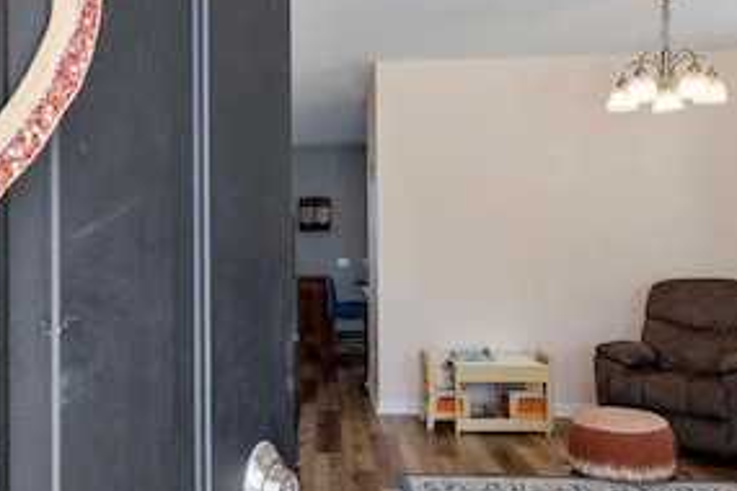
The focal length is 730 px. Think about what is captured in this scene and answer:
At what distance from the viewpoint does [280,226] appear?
678 mm

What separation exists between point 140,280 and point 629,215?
5.30 meters

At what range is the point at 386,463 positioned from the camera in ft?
13.8

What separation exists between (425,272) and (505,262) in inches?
22.1

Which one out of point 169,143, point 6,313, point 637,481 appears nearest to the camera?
point 6,313

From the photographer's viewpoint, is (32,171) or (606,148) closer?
(32,171)

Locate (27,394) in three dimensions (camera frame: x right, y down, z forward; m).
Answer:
(-0.20, 0.09, 0.40)

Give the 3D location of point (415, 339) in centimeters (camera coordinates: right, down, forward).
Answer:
(29, 68, 539)

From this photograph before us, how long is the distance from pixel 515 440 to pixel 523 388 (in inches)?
15.3

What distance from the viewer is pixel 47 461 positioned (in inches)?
16.3

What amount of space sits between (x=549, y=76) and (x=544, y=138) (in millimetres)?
439

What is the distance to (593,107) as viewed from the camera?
213 inches

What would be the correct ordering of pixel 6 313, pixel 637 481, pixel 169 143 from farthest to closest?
pixel 637 481, pixel 169 143, pixel 6 313

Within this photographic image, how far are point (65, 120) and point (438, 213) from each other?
16.4 feet

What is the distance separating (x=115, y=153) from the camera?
47cm

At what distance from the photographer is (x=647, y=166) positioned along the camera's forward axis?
5.41m

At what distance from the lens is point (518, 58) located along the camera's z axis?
5.38m

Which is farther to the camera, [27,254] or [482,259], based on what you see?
[482,259]

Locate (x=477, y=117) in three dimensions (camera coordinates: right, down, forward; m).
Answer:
(0.73, -0.92, 5.40)

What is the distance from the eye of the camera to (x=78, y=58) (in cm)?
40

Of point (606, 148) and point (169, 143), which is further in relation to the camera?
point (606, 148)

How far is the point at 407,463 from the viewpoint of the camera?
4.21 m

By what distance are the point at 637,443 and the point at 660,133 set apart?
2388 mm
